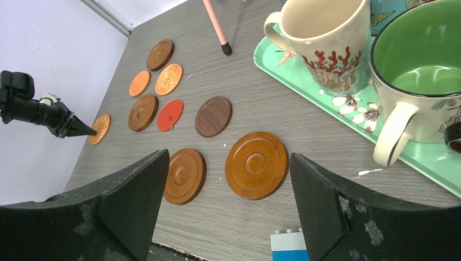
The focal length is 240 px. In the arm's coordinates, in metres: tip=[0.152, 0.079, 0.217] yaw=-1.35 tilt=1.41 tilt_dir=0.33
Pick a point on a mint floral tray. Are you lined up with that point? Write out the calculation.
Mint floral tray: pixel (428, 157)
Going straight down, the gripper lands at: (320, 208)
Offset right in the picture ~ 0.126 m
Offset up in the picture ~ 0.042 m
Picture right, in the arm's axes = (cos(yaw), sin(yaw)) = (cos(-1.35), sin(-1.35)) = (0.219, -0.976)
Picture up, in the arm's axes = (-sin(yaw), cos(yaw)) = (0.976, 0.219)
Move = offset right * picture right + offset up * picture up = 0.126 * (0.219, -0.976) + 0.042 * (0.976, 0.219) = (0.069, -0.114) m
Target = tip + move = (0.152, 0.079) + (0.069, -0.114) = (0.221, -0.035) m
Distance to move = sqrt(0.069**2 + (-0.114)**2) = 0.133 m
Lined up (within 0.02 m)? 0.133 >= 0.02, so no
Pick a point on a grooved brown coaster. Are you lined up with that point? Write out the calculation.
Grooved brown coaster: pixel (213, 115)
Going straight down, the gripper lands at: (320, 208)
Offset right in the picture ~ -0.174 m
Offset up in the picture ~ 0.196 m
Picture right, in the arm's axes = (cos(yaw), sin(yaw)) = (cos(-1.35), sin(-1.35)) = (0.219, -0.976)
Picture up, in the arm's axes = (-sin(yaw), cos(yaw)) = (0.976, 0.219)
Move = offset right * picture right + offset up * picture up = -0.174 * (0.219, -0.976) + 0.196 * (0.976, 0.219) = (0.153, 0.213) m
Target = tip + move = (0.152, 0.079) + (0.153, 0.213) = (0.305, 0.292) m
Distance to move = sqrt(0.153**2 + 0.213**2) = 0.262 m
Lined up (within 0.02 m)? 0.262 >= 0.02, so no
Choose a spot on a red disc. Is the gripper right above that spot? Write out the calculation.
Red disc: pixel (172, 111)
Going straight down, the gripper lands at: (320, 208)
Offset right in the picture ~ -0.305 m
Offset up in the picture ~ 0.253 m
Picture right, in the arm's axes = (cos(yaw), sin(yaw)) = (cos(-1.35), sin(-1.35)) = (0.219, -0.976)
Picture up, in the arm's axes = (-sin(yaw), cos(yaw)) = (0.976, 0.219)
Move = offset right * picture right + offset up * picture up = -0.305 * (0.219, -0.976) + 0.253 * (0.976, 0.219) = (0.180, 0.353) m
Target = tip + move = (0.152, 0.079) + (0.180, 0.353) = (0.332, 0.432) m
Distance to move = sqrt(0.180**2 + 0.353**2) = 0.396 m
Lined up (within 0.02 m)? 0.396 >= 0.02, so no
